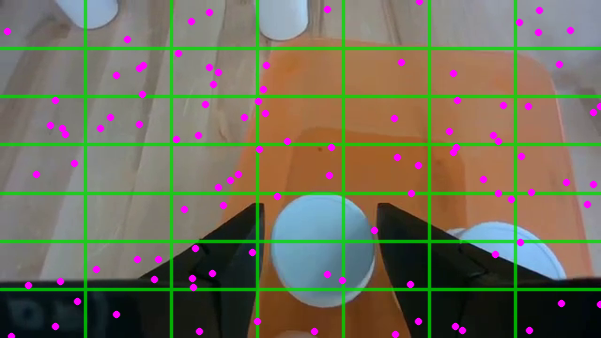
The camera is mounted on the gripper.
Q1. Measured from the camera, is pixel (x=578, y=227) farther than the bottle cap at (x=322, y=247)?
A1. Yes.

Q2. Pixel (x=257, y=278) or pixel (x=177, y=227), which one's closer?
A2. pixel (x=257, y=278)

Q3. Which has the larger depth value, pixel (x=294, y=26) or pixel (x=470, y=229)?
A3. pixel (x=294, y=26)

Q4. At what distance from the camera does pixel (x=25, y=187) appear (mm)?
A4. 203

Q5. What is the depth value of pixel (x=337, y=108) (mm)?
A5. 202

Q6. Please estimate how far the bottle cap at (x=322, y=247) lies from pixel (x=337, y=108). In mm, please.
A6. 120

